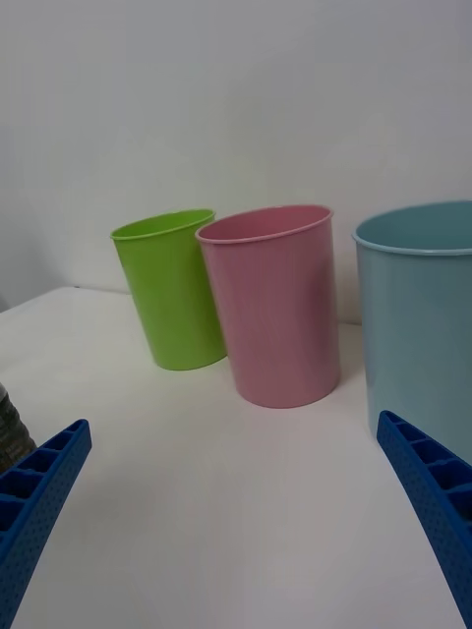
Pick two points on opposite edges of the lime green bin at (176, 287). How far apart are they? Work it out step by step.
True span ≈ 26.6 cm
Edge pixels: (161, 215), (183, 369)
Span in pixels = √((183 - 161)² + (369 - 215)²) = 156 px
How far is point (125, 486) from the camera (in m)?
0.41
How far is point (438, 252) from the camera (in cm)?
26.2
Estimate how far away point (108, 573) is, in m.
0.33
